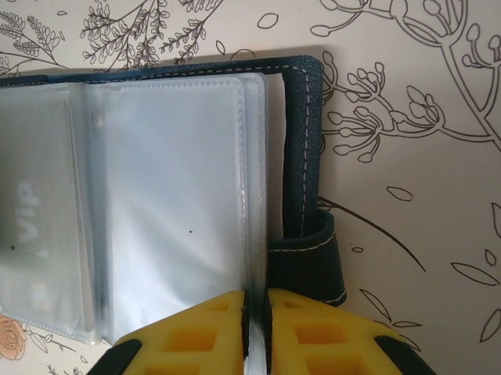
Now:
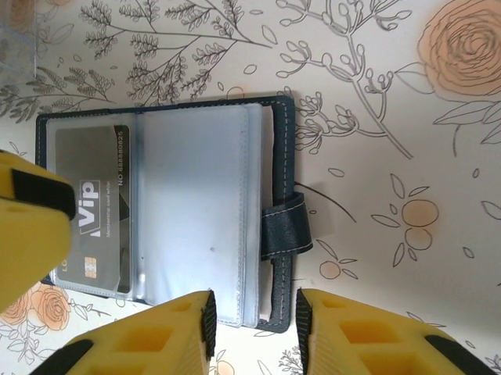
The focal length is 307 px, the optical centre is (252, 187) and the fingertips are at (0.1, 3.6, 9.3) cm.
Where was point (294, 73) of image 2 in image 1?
[341, 28]
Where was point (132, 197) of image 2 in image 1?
[84, 206]
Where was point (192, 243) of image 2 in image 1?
[173, 276]
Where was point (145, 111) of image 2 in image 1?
[98, 80]
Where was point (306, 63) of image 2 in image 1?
[362, 13]
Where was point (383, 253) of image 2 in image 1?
[466, 321]
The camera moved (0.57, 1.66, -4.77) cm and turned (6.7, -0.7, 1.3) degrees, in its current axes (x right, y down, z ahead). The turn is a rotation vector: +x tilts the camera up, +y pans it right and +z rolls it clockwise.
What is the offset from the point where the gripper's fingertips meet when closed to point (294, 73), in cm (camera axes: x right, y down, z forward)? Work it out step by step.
Match in image 1: (341, 28)
Lens distortion: small
Corrected for the turn = (341, 28) rotated by (-6.7, 0.7, -1.3) degrees = (337, 69)
Parallax in x = 337 − 294 = 43 px
Pixels from centre = 337 − 252 = 85 px
Depth = (focal length × move right − pixels from centre × move ahead) / parallax = (307 × 0.57 − 85 × (-4.77)) / 43 = (174.99 − (-405.45)) / 43 = 580.44 / 43 = 13.5 cm
Right of the camera = (x − centre x) × depth / focal length = (294 − 252) × 13.5 / 307 = 1.8 cm
Down from the camera = (y − centre y) × depth / focal length = (73 − 187) × 13.5 / 307 = -5.0 cm
Offset = (right, down, depth) − fingertips = (1.8, -5.0, 13.5) − (0.1, 3.6, 9.3) = (1.7, -8.6, 4.2) cm
Is that point where the fingertips would close? no
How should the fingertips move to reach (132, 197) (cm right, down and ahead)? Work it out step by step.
Match in image 1: (84, 206)
Lens distortion: small
Corrected for the turn = (84, 206) rotated by (-6.7, 0.7, -1.3) degrees = (87, 246)
Parallax in y = 246 − 197 = 49 px
Pixels from centre = 246 − 187 = 59 px
Depth = (focal length × move down − pixels from centre × move ahead) / parallax = (307 × 1.66 − 59 × (-4.77)) / 49 = (509.62 − (-281.43)) / 49 = 791.05 / 49 = 16.1 cm
Right of the camera = (x − centre x) × depth / focal length = (132 − 252) × 16.1 / 307 = -6.3 cm
Down from the camera = (y − centre y) × depth / focal length = (197 − 187) × 16.1 / 307 = 0.5 cm
Offset = (right, down, depth) − fingertips = (-6.3, 0.5, 16.1) − (0.1, 3.6, 9.3) = (-6.4, -3.1, 6.8) cm
Is that point where the fingertips would close? no
